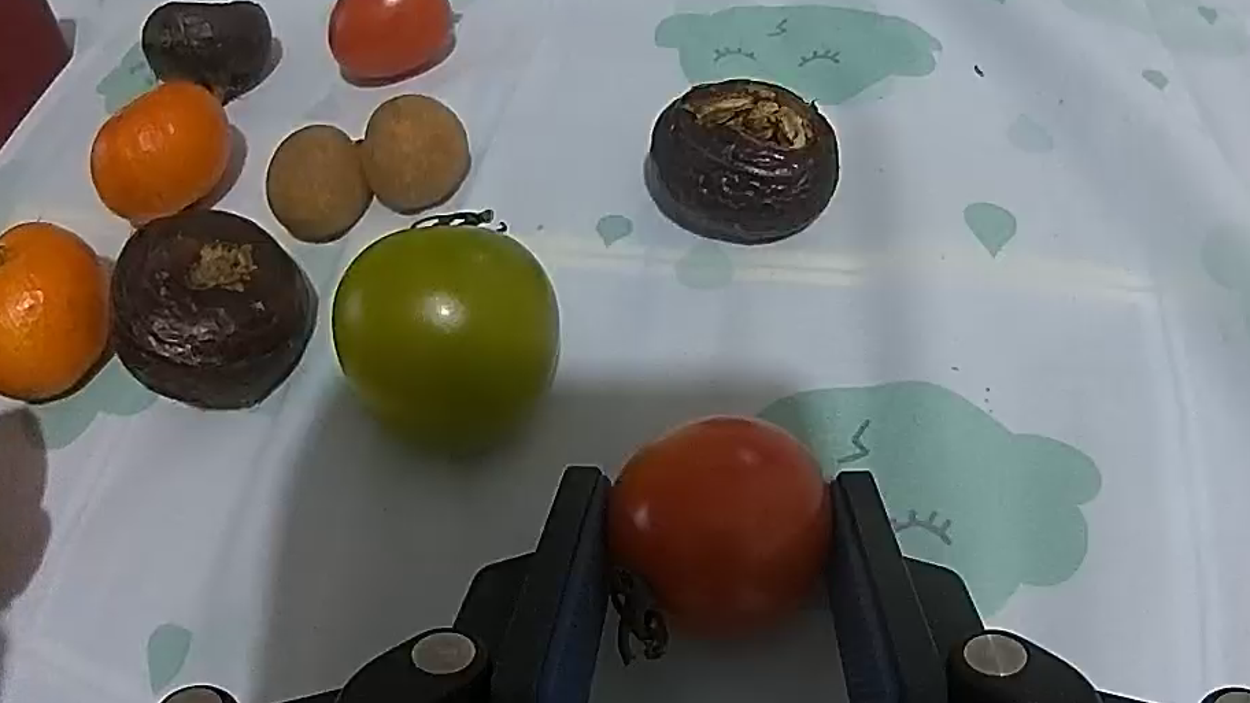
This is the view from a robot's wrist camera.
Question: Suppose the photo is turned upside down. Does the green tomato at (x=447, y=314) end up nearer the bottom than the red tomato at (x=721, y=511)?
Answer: yes

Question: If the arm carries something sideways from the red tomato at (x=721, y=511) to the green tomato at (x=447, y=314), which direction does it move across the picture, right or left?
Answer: left

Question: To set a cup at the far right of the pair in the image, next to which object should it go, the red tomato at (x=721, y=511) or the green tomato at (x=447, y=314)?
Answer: the red tomato

